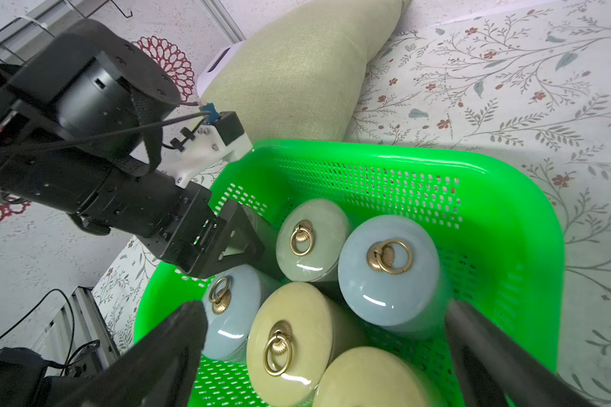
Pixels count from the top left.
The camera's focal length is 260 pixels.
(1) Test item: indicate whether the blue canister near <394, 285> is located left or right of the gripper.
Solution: right
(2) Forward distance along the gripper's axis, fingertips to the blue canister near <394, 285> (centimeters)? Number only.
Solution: 6.7
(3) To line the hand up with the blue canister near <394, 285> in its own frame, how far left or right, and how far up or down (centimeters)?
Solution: right by 4.7, down by 6.1
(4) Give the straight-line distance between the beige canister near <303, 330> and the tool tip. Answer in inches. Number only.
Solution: 4.8
